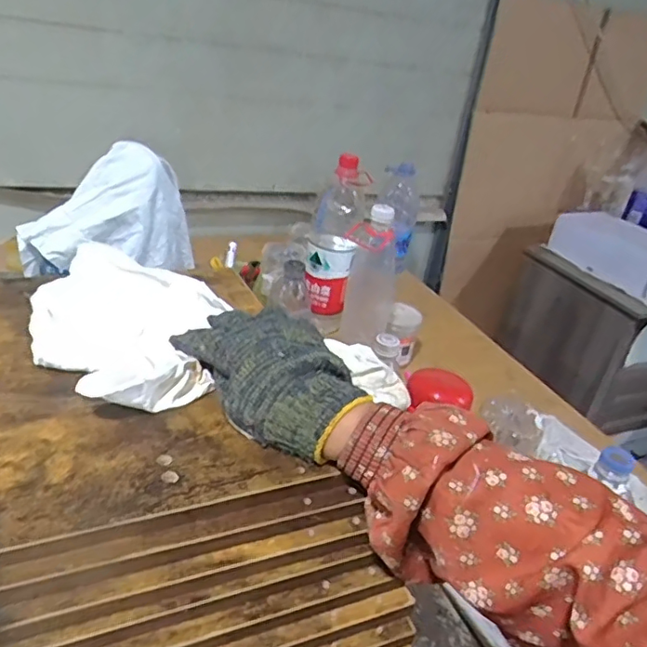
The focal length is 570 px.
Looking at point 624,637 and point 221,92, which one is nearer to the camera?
point 624,637

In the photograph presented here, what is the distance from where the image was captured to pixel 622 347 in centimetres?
126.0

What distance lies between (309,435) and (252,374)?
54 mm

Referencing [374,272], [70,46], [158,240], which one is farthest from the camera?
[70,46]

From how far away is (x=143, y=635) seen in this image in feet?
1.004

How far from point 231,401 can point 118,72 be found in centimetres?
98.4

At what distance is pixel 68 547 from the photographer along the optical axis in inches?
11.66

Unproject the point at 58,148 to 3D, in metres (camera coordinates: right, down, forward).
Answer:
(-0.527, -0.348, 1.134)

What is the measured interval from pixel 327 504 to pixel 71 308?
0.895ft

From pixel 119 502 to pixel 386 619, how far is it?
17.9 centimetres

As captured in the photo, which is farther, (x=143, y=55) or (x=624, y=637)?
(x=143, y=55)

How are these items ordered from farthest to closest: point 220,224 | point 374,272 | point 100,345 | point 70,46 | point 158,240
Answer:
1. point 220,224
2. point 70,46
3. point 374,272
4. point 158,240
5. point 100,345

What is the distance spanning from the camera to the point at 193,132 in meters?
1.253

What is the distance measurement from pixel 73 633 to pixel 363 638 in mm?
167

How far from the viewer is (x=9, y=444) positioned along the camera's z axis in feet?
1.148

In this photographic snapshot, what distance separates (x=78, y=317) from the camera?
0.469 metres

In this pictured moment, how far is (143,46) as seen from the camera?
43.52 inches

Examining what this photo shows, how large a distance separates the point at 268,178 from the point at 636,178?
0.936 metres

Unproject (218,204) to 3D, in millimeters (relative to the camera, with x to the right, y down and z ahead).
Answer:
(-252, -288, 1377)

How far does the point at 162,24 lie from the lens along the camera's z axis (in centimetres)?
108.9

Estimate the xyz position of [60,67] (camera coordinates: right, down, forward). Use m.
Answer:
(-0.498, -0.485, 1.081)

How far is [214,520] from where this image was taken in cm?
33.4
